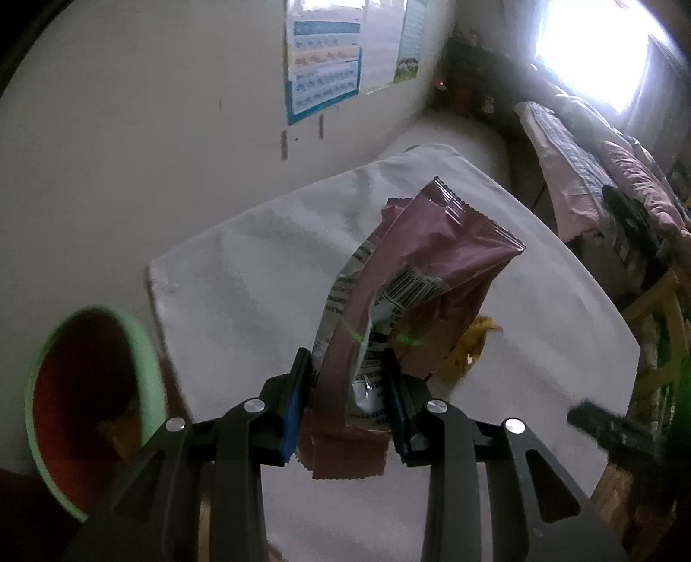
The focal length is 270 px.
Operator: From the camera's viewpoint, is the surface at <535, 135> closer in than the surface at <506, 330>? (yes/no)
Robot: no
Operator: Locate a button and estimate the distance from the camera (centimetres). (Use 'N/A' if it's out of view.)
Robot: N/A
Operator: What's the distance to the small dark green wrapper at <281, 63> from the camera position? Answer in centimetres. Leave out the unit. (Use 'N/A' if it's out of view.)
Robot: N/A
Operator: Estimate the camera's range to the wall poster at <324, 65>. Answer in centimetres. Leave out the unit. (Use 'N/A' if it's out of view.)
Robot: 52.2
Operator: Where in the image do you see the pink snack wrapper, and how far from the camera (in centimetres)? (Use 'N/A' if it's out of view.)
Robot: <415, 281>, 10.1 centimetres
